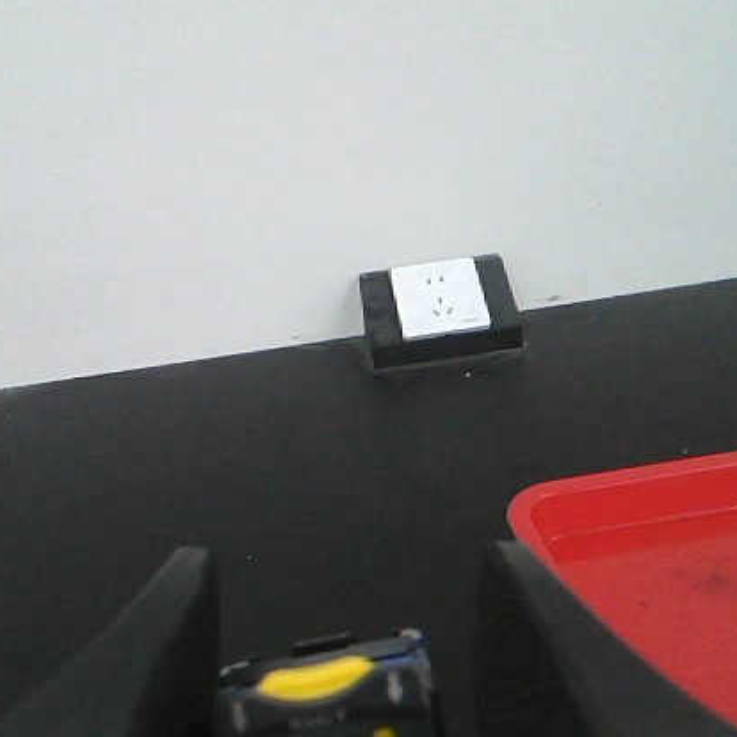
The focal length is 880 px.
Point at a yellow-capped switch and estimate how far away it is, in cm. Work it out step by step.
Pixel: (308, 682)
Edges: (260, 692), (371, 669)
Size in pixels = √((371 - 260)² + (692 - 669)²) = 113 px
True size ≈ 1.3 cm
Depth = focal length × true size / size in pixels = 880 × 1.3 / 113 = 10.1 cm
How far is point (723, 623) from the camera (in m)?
0.494
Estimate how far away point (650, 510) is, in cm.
58.2
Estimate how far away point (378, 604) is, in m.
0.547
